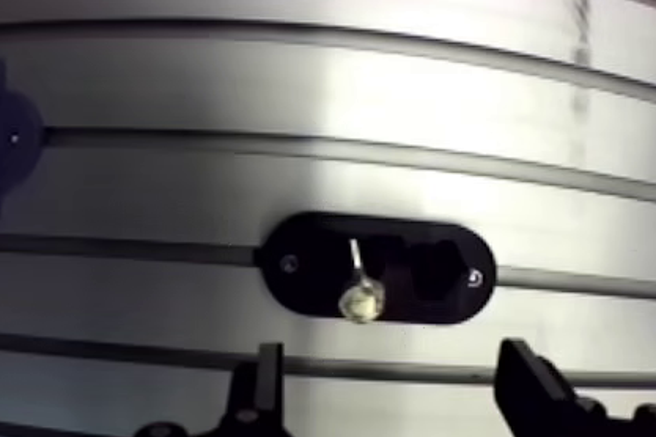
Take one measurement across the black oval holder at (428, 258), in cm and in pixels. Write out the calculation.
Physical span ≈ 10.7 cm
Opposite edges: (255, 260), (496, 277)
Span in the image = √((496 − 255)² + (277 − 260)²) = 242 px
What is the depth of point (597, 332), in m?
0.277
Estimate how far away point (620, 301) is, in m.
0.273
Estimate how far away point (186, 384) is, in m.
0.283
